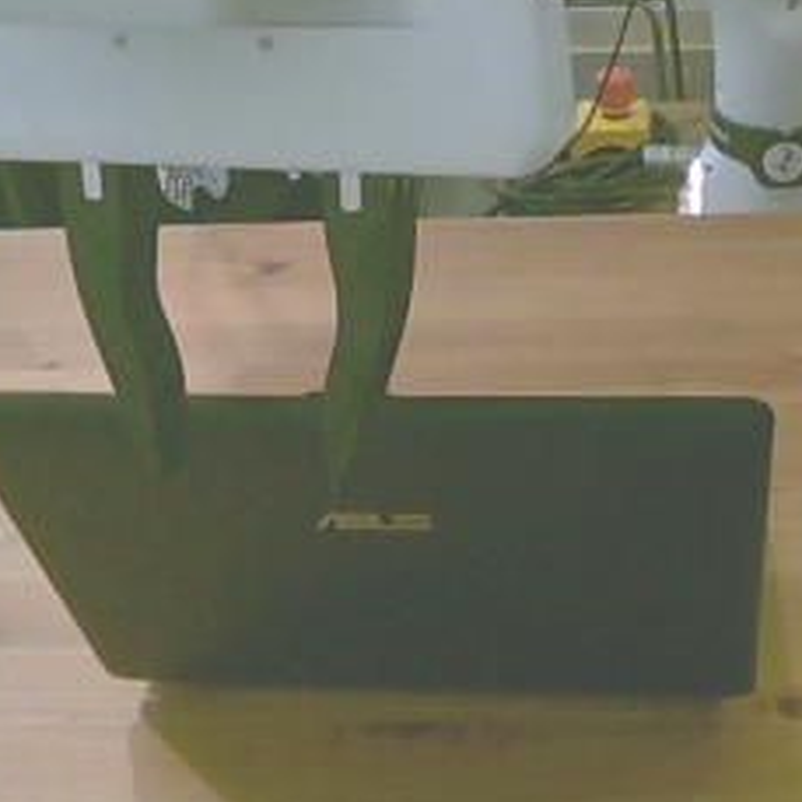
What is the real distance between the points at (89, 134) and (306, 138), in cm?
6.7
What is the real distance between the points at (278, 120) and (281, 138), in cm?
0.5
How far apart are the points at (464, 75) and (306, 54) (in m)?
0.044
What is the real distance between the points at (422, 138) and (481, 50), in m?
0.028
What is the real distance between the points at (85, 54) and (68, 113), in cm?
1.8
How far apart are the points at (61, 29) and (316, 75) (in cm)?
7.8
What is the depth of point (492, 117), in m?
0.351
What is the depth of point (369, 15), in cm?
35.3
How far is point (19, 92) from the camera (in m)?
0.388
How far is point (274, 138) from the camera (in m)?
0.370
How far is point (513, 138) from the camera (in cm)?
35.1
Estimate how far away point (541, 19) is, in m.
0.345
